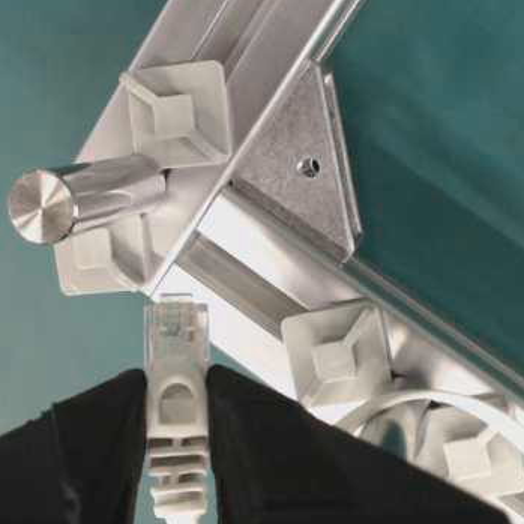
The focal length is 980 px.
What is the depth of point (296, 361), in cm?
19.5
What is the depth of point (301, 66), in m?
0.18
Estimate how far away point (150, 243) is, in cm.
19.9
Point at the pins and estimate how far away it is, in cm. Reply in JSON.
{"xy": [341, 356], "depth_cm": 19.1}
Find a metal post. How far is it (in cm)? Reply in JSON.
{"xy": [84, 197], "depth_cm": 15.9}
